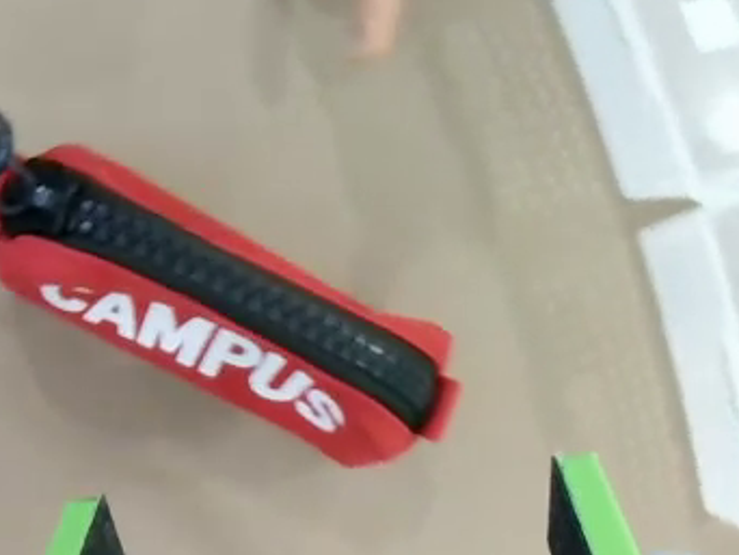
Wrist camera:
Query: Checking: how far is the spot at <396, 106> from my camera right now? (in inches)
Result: Approx. 16.8 inches
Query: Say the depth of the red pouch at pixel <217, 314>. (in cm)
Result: Approx. 28.7 centimetres
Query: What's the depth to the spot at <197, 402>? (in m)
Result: Approx. 0.385 metres
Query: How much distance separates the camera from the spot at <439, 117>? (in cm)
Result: Approx. 43.4 centimetres
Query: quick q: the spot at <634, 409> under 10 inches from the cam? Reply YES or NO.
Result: NO
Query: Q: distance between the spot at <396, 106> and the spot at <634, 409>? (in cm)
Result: Approx. 23.5 centimetres
